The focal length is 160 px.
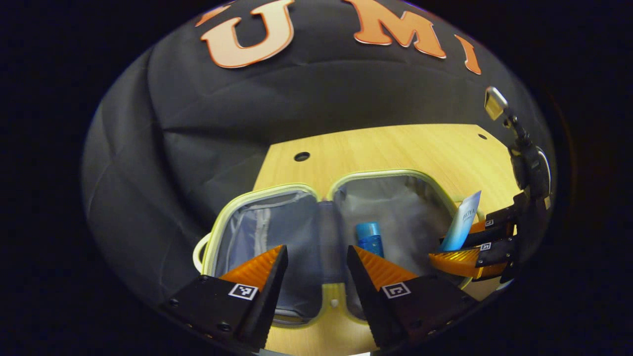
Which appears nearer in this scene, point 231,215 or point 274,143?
point 231,215

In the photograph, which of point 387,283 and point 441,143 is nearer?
point 387,283

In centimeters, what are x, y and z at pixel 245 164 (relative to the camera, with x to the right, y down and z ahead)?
(-32.1, -8.3, 66.0)

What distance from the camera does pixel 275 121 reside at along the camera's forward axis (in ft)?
1.79

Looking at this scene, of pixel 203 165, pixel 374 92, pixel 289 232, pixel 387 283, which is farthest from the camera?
pixel 203 165

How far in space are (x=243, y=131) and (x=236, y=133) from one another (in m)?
0.03

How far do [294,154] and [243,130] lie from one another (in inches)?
9.51

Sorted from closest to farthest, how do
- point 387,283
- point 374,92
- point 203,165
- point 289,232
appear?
point 387,283, point 289,232, point 374,92, point 203,165

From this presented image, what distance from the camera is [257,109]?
492 mm

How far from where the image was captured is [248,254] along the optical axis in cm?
25.8

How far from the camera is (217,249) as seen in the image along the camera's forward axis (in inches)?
9.31

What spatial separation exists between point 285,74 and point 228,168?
50.3 centimetres

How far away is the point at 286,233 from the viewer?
0.924ft

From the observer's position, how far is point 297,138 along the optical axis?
624mm

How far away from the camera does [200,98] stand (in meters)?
0.39

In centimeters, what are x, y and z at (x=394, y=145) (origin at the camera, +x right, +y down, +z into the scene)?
(28.4, -14.6, 50.9)

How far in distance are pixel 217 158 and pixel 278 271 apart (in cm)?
67.3

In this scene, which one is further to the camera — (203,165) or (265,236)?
(203,165)

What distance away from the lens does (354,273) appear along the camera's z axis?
0.10 metres

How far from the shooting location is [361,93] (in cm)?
45.4

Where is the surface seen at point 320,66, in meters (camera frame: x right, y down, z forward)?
(0.014, -0.404, 0.368)

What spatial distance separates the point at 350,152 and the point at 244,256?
0.47 metres

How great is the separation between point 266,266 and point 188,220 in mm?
729
